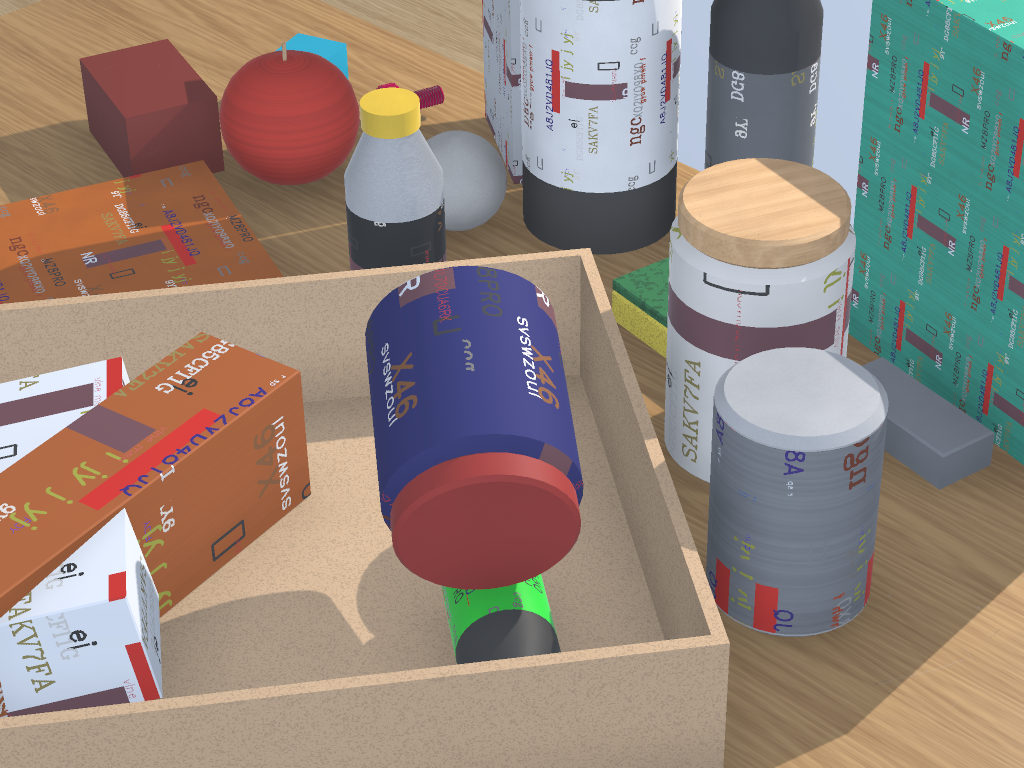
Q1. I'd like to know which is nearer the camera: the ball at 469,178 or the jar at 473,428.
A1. the jar

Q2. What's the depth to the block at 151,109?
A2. 1.293 meters

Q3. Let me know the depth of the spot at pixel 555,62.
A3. 1.188 meters

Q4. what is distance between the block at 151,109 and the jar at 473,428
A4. 0.480 meters

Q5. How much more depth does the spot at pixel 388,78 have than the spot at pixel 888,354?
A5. 0.278 meters

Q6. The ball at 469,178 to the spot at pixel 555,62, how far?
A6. 0.087 meters

